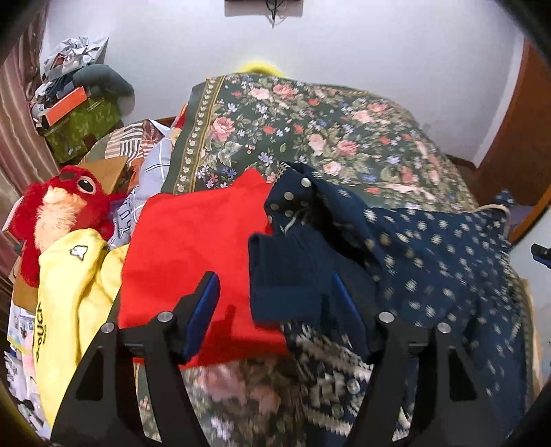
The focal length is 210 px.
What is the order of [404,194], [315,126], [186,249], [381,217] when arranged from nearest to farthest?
1. [381,217]
2. [186,249]
3. [404,194]
4. [315,126]

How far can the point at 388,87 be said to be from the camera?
3.329 ft

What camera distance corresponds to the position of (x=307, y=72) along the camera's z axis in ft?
3.273

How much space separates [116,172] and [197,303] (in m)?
0.608

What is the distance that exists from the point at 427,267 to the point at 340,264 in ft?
0.352

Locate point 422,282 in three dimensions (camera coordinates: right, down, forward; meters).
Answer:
(0.151, 0.063, 0.175)

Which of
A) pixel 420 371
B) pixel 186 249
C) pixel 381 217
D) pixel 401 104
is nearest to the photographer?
pixel 420 371

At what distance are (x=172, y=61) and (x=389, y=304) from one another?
1446 mm

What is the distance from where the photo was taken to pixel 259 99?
1.310ft

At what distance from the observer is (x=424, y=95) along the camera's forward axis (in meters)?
0.998

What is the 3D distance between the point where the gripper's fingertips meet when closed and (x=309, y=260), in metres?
0.046

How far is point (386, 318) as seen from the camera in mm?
68

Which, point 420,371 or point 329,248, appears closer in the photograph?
point 420,371

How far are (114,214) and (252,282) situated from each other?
400mm

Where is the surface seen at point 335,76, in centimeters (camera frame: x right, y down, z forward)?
(35.2, -86.6, 101.0)

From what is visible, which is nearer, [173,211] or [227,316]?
[227,316]

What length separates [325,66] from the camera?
961 mm

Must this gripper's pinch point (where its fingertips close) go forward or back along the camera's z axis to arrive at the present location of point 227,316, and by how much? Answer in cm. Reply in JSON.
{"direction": "forward", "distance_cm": 2.9}

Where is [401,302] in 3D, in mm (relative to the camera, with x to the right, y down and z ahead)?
(120, 77, 167)

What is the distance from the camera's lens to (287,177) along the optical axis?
0.591 feet

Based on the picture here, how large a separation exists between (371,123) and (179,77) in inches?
46.15

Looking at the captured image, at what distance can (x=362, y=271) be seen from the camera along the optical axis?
7.16 inches

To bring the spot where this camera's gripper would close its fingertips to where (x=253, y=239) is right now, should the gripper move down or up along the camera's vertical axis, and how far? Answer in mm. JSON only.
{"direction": "up", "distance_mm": 22}

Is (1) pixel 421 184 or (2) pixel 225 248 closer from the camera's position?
(2) pixel 225 248

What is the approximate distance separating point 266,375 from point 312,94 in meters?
0.586

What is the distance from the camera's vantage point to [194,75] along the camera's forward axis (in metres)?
0.976

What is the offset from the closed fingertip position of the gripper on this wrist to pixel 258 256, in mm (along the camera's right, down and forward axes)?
(-12, -10, 21)
